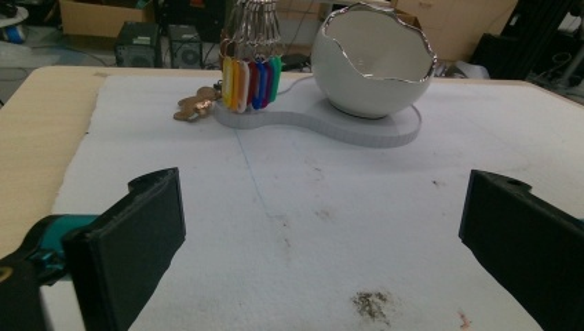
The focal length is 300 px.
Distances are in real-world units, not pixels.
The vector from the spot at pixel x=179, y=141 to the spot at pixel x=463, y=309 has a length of 24.9 centimetres.
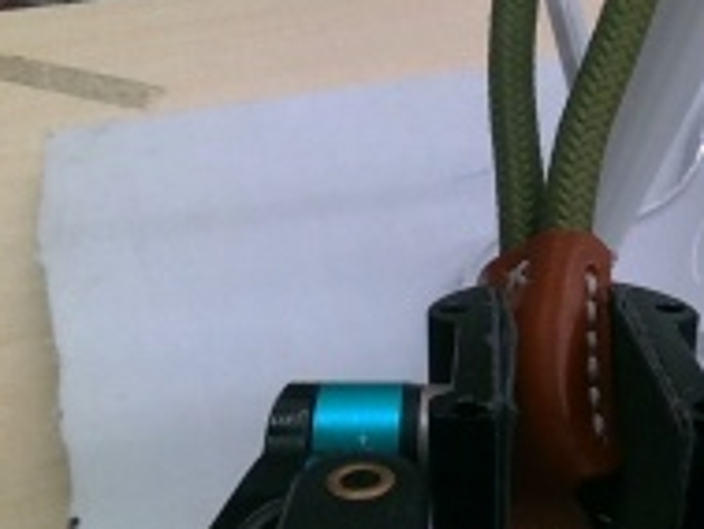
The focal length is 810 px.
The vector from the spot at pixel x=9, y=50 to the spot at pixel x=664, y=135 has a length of 26.5 centimetres.
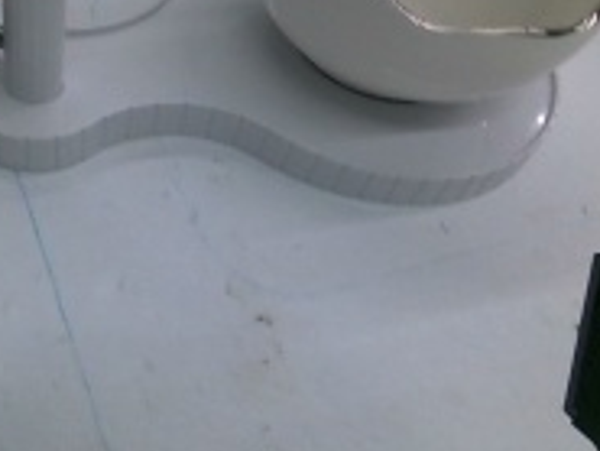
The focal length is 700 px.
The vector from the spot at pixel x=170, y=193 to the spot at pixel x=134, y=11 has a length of 8.4 centimetres.
